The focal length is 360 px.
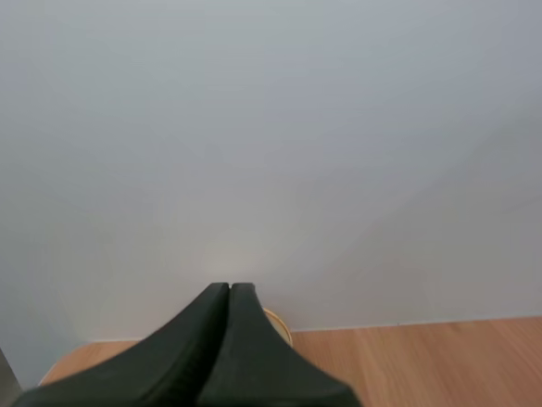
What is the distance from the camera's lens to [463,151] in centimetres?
40.7

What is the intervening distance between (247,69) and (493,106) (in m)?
0.266

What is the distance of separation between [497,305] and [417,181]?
0.224m

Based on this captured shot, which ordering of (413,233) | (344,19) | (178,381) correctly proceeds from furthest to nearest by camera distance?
(413,233) → (344,19) → (178,381)

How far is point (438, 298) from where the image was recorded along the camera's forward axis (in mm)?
483

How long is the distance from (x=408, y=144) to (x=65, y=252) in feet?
1.491

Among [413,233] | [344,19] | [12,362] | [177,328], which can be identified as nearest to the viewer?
[177,328]

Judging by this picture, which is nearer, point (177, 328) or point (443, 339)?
point (177, 328)

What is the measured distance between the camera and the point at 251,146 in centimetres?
41.1

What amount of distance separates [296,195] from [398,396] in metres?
0.252

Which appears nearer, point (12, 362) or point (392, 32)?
point (392, 32)

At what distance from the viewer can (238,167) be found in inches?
16.58

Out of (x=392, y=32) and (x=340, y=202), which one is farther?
(x=340, y=202)

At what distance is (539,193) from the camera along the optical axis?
1.390 ft

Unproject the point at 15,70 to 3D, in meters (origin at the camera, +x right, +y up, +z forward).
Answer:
(-0.277, 0.144, 0.387)

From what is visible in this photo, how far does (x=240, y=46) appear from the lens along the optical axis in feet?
1.216

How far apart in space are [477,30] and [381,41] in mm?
96

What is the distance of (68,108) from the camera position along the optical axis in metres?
0.401

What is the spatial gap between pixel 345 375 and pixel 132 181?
1.133 feet

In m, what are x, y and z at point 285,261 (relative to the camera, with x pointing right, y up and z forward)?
(0.019, -0.076, 0.470)

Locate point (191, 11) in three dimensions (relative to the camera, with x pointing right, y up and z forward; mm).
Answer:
(-80, 192, 360)

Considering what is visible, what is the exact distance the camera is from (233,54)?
0.374m

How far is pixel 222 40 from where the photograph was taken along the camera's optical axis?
36.9 cm
